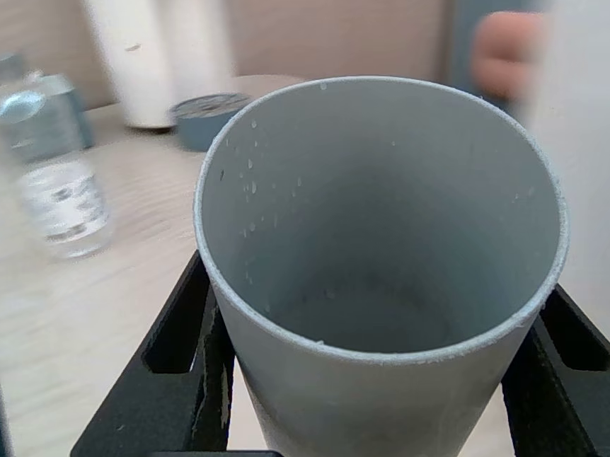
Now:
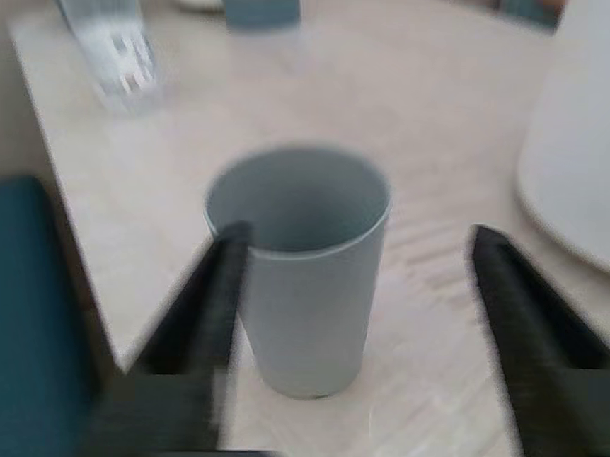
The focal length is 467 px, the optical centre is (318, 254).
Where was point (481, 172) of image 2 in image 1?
hidden
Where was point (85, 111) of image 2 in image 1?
[28, 256]
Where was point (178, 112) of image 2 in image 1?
[127, 251]
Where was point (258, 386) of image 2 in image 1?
out of view
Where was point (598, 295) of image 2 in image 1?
out of view
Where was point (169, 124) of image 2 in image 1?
[117, 266]
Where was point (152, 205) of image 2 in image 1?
[96, 373]
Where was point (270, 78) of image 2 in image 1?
hidden
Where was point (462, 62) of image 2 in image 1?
hidden
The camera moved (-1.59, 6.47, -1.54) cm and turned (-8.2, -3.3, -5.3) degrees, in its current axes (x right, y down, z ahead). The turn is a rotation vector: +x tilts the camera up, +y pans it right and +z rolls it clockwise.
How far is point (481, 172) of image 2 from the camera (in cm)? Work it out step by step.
In image 1: hidden, so can't triangulate
Depth ≈ 40.5 cm
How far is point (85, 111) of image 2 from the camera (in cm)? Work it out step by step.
In image 1: (28, 256)
Lens distortion: small
Without the rotation = (28, 256) rotated by (8.2, 3.3, 5.3) degrees = (65, 165)
Parallax in y = 165 − 111 = 54 px
Pixels from centre = 165 − 254 = -89 px
Depth = (focal length × move down − pixels from centre × move ahead) / parallax = (467 × 6.47 − (-89) × (-1.54)) / 54 = (3021.49 − 137.06) / 54 = 2884.43 / 54 = 53.4 cm
